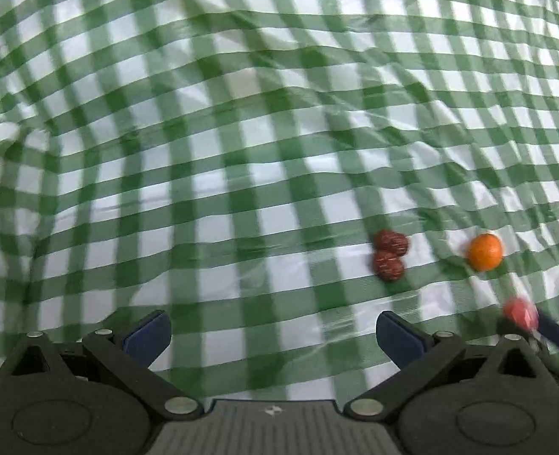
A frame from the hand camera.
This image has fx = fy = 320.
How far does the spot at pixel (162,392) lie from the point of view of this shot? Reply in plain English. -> I'd estimate 6.2 centimeters.
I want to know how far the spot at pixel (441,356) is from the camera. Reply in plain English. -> 7.7 centimeters, roughly.
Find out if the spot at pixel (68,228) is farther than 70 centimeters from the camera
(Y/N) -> N.
